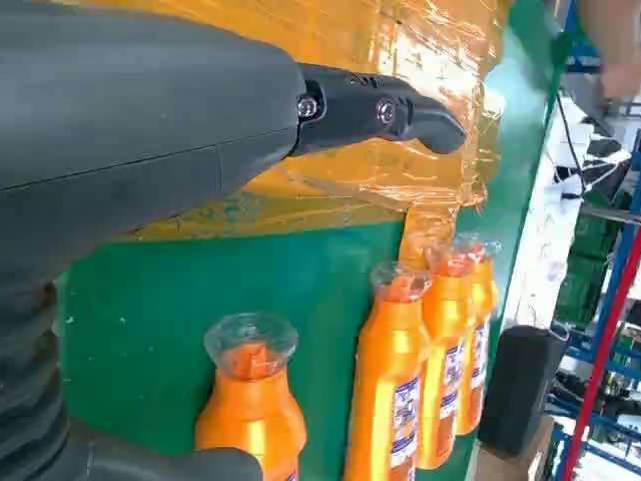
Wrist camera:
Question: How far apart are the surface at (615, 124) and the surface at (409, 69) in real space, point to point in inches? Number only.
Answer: 157.4

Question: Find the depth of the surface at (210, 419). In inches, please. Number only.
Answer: 12.2

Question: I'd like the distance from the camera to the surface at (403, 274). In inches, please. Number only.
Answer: 17.0

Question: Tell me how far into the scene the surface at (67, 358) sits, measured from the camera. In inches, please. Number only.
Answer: 9.6

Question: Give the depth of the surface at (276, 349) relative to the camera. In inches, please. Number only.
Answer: 12.2

